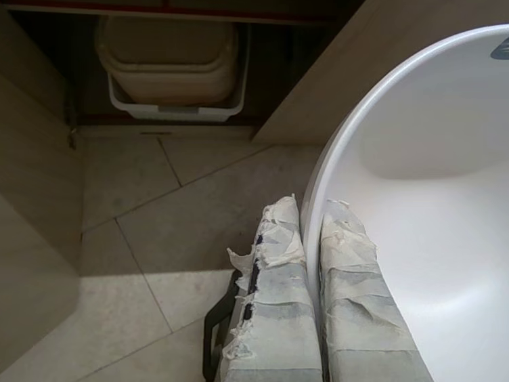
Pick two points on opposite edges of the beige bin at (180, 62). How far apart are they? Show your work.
Physical size ≈ 22.7 cm
Endpoints: (100, 58), (236, 65)
Size in the image = √((236 − 100)² + (65 − 58)²) = 136 px
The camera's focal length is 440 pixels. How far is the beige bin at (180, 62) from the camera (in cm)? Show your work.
Distance = focal length × physical size ÷ size in the image = 440 × 22.7 ÷ 136 = 73.4 cm
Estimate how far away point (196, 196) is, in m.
1.132
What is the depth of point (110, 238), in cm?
109.9
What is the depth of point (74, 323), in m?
1.096
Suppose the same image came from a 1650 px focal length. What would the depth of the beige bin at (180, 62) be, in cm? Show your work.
Distance = focal length × physical size ÷ size in the image = 1650 × 22.7 ÷ 136 = 275.4 cm
